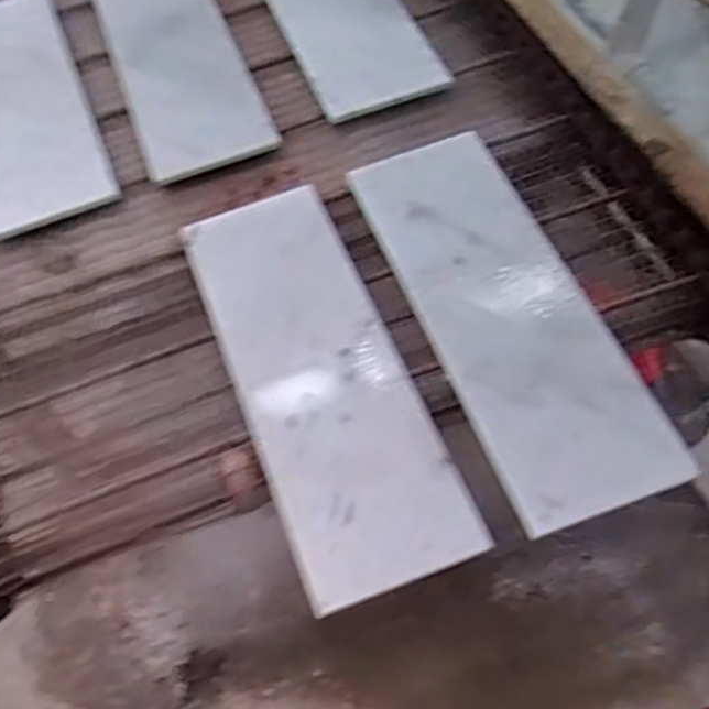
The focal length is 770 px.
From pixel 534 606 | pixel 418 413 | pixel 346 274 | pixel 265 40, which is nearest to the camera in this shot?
pixel 418 413

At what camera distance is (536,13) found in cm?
141.8

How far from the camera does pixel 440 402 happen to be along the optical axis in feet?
2.50

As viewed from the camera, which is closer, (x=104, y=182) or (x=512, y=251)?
(x=512, y=251)

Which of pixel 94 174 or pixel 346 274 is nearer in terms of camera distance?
pixel 346 274

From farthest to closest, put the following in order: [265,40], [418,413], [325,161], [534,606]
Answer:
1. [534,606]
2. [265,40]
3. [325,161]
4. [418,413]

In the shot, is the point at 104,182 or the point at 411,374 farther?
the point at 104,182

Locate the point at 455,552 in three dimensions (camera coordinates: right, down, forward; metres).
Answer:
(0.084, 0.165, 0.636)

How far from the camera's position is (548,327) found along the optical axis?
2.621 ft

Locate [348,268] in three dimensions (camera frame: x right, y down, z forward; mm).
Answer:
(-7, -96, 864)

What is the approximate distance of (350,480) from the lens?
0.68 meters

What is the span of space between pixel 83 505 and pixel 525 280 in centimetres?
51.6

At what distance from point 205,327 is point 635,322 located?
457 mm

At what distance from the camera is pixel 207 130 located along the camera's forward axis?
3.377 ft

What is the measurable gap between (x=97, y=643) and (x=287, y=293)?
0.93 metres

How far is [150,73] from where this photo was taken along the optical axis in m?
1.12

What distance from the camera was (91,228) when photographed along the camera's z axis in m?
0.95

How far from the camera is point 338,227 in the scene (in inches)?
36.07

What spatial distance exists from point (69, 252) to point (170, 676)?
834mm

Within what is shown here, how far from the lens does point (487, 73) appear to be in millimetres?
1067

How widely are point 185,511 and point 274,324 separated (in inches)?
8.64

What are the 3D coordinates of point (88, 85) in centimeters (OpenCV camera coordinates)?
(-39.4, -39.7, 114.9)

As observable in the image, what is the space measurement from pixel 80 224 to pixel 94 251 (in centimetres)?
5.8
